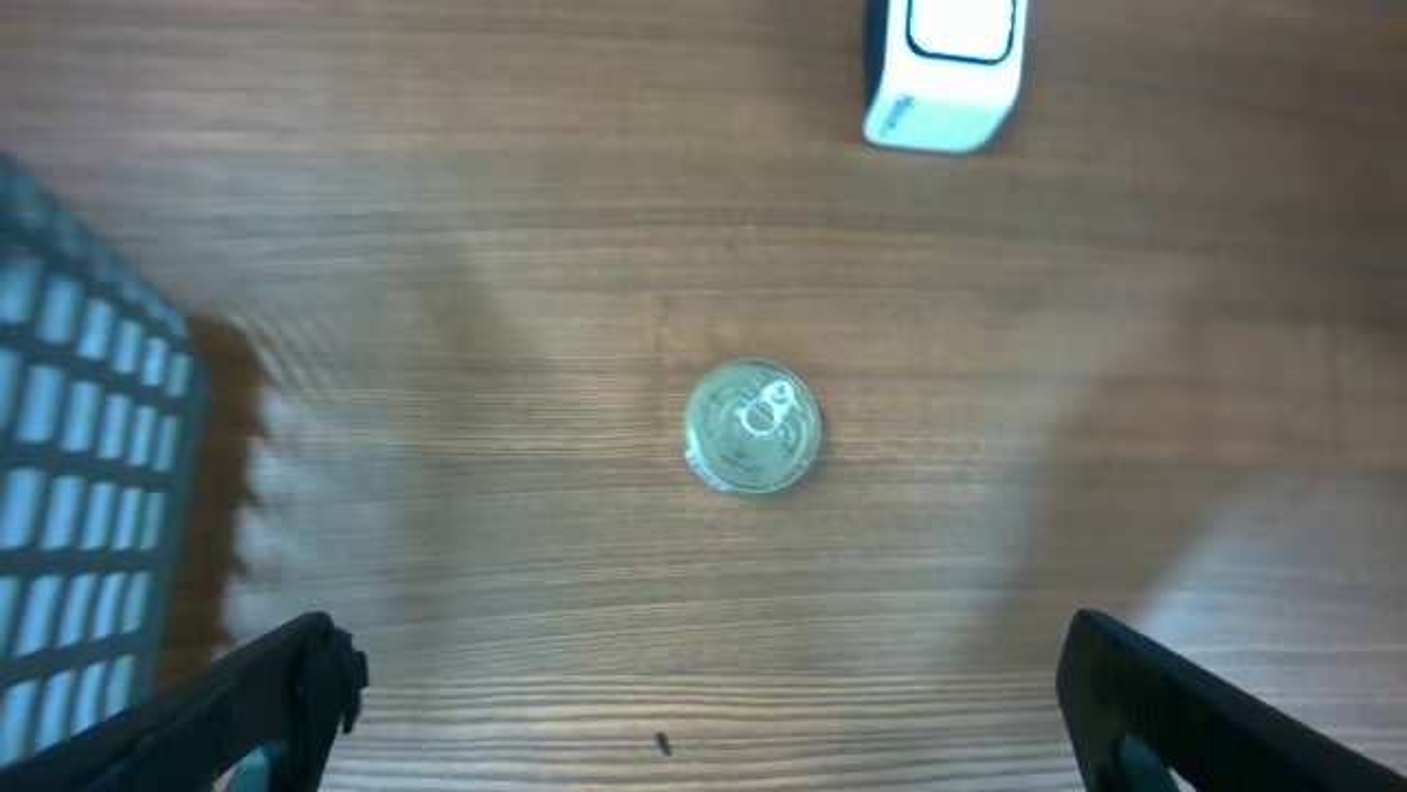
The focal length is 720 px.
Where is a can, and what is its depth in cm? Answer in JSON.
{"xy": [755, 414], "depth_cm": 40.1}
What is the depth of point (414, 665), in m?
0.376
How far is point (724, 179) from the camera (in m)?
0.467
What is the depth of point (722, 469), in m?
0.392
